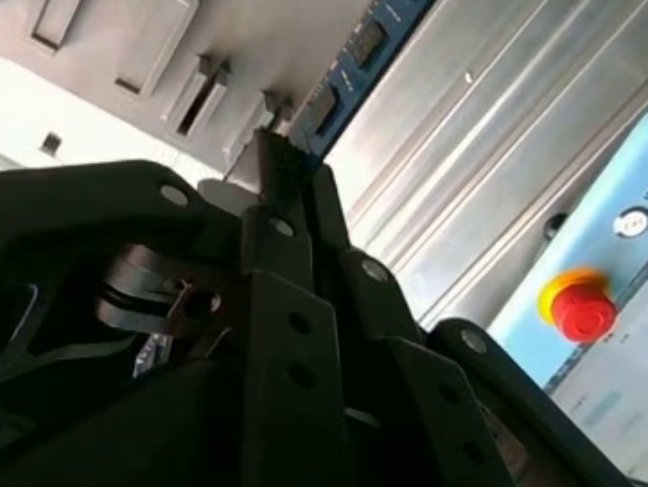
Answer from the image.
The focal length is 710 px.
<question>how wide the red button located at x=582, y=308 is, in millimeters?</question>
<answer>From the image, the width of the red button located at x=582, y=308 is estimated at 28 mm.</answer>
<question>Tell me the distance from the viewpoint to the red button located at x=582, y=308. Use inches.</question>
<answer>From where the picture was taken, the red button located at x=582, y=308 is about 13.7 in away.</answer>
